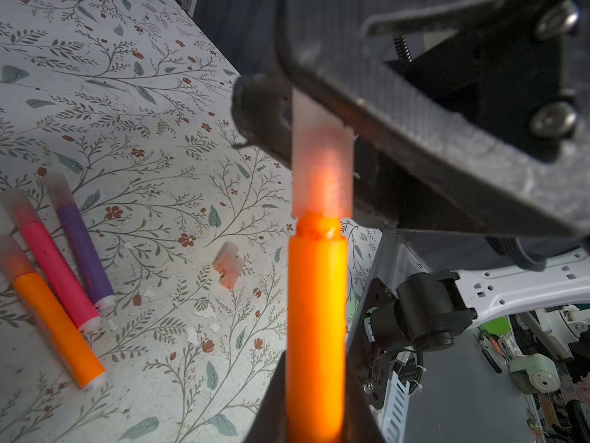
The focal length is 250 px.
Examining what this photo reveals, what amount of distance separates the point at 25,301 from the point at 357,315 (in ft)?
1.239

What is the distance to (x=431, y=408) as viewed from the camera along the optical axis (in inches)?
15.36

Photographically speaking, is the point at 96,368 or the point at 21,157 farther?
the point at 21,157

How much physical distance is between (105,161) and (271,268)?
230mm

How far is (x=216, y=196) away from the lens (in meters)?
0.365

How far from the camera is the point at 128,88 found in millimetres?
376

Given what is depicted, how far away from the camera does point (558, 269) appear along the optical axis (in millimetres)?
284

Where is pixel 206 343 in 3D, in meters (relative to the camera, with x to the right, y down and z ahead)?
(-0.089, 0.117, 0.262)

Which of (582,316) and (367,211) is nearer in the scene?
(367,211)

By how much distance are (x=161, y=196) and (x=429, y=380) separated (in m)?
0.505

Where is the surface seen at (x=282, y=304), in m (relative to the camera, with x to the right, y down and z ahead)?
(-0.016, 0.103, 0.336)

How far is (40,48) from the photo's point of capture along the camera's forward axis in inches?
12.95

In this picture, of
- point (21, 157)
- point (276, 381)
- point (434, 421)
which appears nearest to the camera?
point (276, 381)

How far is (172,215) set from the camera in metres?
0.313

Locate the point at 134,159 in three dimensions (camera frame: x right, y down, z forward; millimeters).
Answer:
(-197, -72, 323)

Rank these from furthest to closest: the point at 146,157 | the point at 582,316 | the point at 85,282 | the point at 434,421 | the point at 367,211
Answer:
the point at 582,316 → the point at 434,421 → the point at 146,157 → the point at 85,282 → the point at 367,211

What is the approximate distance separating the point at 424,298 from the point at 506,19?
0.307m

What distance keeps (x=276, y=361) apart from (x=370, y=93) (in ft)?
1.013

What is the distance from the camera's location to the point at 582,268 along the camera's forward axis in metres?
0.277

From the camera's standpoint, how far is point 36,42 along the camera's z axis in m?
0.330

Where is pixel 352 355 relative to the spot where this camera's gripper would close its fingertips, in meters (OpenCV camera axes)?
(0.078, 0.128, 0.257)

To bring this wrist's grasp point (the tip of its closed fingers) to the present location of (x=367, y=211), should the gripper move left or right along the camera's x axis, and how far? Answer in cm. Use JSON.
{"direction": "right", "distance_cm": 2.4}

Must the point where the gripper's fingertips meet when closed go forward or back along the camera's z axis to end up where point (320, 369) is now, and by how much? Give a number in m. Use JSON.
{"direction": "back", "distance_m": 0.037}

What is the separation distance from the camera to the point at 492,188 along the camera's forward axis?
0.049 m

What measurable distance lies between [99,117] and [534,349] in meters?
1.426

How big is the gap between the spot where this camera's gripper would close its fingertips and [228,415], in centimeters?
20.2

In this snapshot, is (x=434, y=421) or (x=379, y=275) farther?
(x=379, y=275)
